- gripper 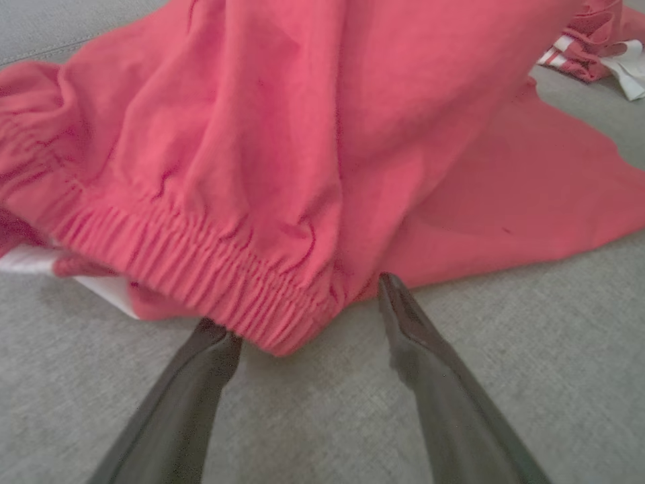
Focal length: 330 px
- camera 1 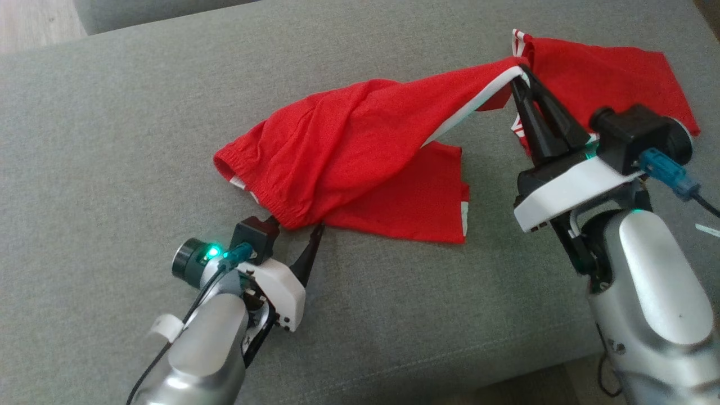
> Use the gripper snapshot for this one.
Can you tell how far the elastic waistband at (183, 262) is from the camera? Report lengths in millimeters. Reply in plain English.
It's roughly 75 millimetres from the lens.
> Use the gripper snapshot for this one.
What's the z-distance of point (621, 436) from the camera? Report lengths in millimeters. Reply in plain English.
It's about 101 millimetres away.
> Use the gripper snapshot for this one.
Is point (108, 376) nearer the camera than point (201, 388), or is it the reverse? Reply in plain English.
Point (201, 388), by the look of it.
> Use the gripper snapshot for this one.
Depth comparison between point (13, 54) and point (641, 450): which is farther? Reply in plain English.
Point (13, 54) is the farther one.
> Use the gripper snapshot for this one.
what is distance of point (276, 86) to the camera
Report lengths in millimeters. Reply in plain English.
Maybe 91 millimetres.
